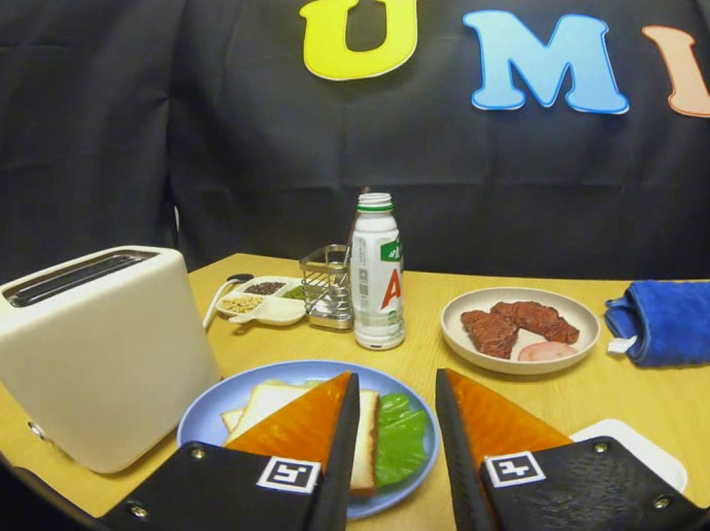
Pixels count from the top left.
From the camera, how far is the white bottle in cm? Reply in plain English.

The depth of the white bottle is 37.7 cm.

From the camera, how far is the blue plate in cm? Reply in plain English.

The depth of the blue plate is 20.6 cm.

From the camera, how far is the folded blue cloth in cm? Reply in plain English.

The depth of the folded blue cloth is 28.4 cm.

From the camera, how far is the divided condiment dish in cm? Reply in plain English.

The depth of the divided condiment dish is 50.4 cm.

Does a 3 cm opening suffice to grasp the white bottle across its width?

No.

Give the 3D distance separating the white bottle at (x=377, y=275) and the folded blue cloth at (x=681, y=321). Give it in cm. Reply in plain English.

A straight line from the white bottle to the folded blue cloth would be 37.8 cm long.

